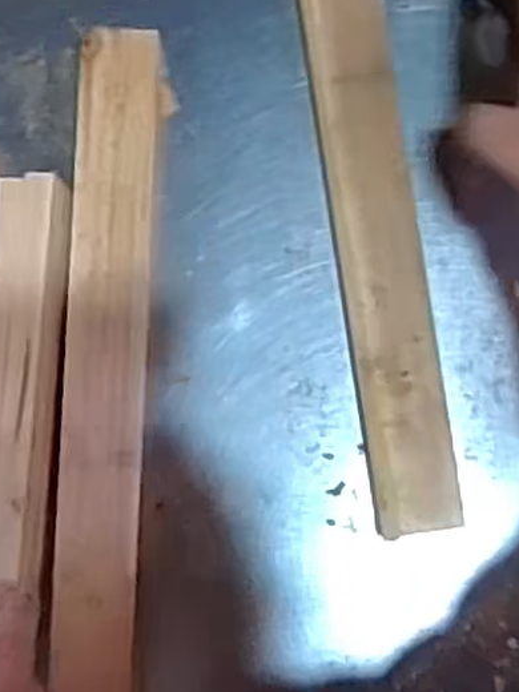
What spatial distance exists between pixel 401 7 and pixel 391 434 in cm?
28.6

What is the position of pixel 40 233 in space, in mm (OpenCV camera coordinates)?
(-130, -67, 541)

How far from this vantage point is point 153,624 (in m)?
0.568

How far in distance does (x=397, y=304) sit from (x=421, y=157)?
0.104 meters

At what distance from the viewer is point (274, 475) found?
579 millimetres

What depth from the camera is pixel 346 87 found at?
0.592 metres

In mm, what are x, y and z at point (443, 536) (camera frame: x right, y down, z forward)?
(114, 118, 561)

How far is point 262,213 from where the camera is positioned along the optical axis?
59.8 centimetres

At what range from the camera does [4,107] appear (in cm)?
60.8

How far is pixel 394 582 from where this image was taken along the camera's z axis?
56.2cm

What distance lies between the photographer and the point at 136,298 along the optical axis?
573 millimetres

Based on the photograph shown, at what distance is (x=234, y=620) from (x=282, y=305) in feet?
0.669

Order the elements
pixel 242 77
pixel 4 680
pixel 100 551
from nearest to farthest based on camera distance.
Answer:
1. pixel 4 680
2. pixel 100 551
3. pixel 242 77

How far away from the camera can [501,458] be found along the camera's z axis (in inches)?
22.51

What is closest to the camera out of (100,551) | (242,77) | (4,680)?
(4,680)

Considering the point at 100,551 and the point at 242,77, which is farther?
the point at 242,77

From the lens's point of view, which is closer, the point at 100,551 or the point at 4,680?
the point at 4,680

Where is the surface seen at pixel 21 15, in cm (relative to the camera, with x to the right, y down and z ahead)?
(-15.9, -22.1, 61.8)

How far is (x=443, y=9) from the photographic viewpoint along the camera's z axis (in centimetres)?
61.3

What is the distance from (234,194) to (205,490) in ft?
0.635

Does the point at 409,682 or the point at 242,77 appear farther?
the point at 242,77

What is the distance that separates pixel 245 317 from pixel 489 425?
0.169 m

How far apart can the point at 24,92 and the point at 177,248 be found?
14.8 cm
